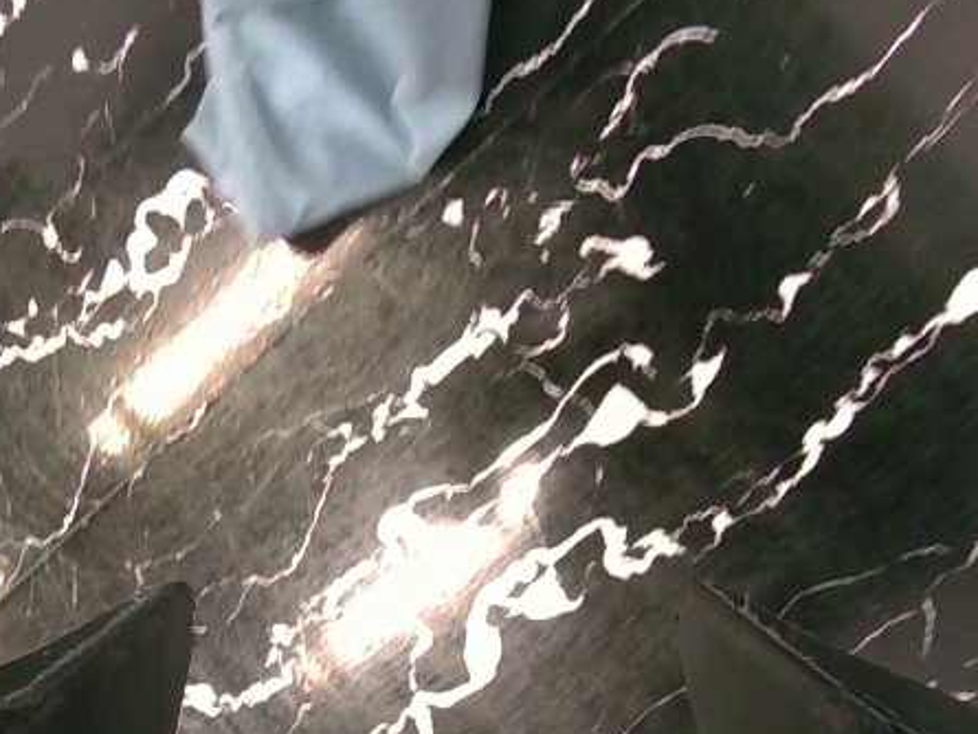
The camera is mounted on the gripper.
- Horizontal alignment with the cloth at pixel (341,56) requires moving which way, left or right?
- Left.
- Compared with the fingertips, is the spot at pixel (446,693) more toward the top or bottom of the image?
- Bottom.
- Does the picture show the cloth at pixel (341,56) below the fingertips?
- No.
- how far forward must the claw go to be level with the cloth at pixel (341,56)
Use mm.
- 168 millimetres.
